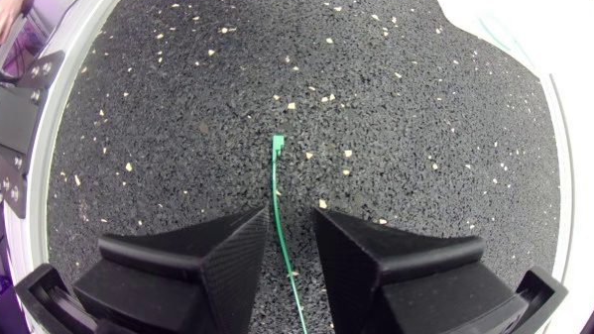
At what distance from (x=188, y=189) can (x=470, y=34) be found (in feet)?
0.982

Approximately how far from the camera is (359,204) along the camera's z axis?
0.400 ft

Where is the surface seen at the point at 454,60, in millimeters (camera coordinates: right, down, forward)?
(141, -91, 147)

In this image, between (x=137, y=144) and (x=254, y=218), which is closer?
(x=254, y=218)

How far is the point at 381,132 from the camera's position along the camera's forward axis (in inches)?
5.11

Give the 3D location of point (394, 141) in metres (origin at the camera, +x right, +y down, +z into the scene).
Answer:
(0.060, -0.015, 0.130)

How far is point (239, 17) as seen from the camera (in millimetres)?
139

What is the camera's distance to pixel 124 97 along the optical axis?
123 mm

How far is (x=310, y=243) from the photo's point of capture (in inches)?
4.60

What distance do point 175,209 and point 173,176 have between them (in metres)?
0.019

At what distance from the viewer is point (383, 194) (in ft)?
0.406

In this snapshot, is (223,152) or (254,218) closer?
(254,218)

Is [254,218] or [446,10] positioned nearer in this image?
[254,218]

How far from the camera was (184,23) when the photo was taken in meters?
0.136

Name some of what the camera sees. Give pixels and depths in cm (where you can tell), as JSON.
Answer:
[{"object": "green cable tie", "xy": [278, 143]}, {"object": "black mat", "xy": [403, 115], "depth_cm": 13.3}]

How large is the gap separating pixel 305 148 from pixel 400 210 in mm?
67

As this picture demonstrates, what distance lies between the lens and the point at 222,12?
0.140m
